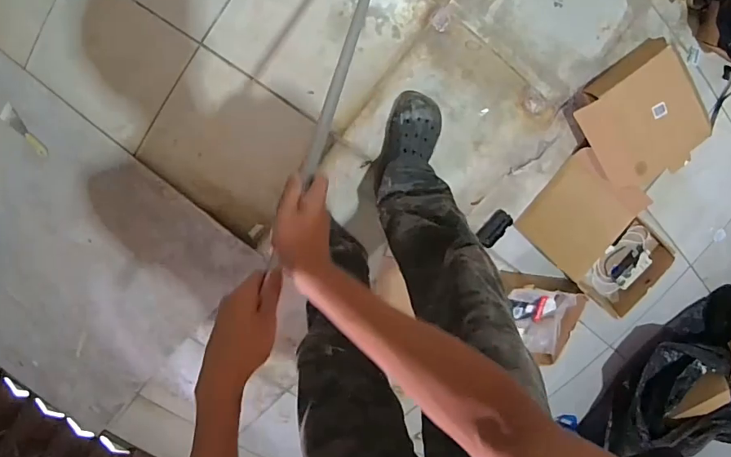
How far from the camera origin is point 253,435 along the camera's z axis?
1.63 m

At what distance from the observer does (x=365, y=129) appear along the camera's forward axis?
117.3cm

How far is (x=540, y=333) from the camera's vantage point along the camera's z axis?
1455 millimetres

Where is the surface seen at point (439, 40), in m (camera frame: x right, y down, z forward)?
(0.176, -0.421, 1.078)

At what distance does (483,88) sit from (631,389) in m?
1.17

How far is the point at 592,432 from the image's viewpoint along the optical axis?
1.62m

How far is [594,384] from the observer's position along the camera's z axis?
165.4cm

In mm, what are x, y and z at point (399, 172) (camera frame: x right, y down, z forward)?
(76, -125, 1122)

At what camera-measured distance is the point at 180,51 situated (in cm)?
105.3

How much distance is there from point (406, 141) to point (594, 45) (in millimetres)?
525

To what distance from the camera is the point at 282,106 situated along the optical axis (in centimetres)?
111.4

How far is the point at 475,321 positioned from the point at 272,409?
1.11 meters

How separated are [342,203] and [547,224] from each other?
0.55 meters

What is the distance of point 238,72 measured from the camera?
42.35 inches

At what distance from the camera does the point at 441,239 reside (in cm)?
95.4

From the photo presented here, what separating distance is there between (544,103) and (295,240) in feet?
2.79

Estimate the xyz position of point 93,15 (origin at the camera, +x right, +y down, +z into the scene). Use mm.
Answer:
(-636, -508, 988)
